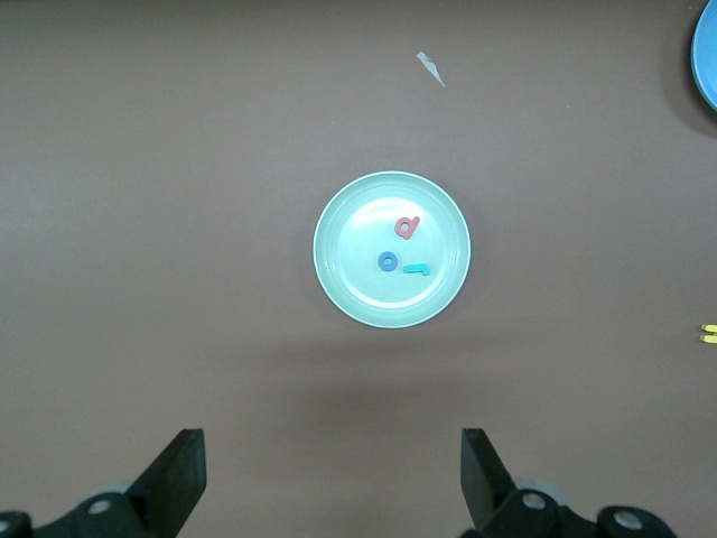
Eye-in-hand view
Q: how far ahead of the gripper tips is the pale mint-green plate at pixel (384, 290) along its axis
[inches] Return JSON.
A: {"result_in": 16.0}
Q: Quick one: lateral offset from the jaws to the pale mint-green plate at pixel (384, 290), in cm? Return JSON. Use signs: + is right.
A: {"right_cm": 3.9}
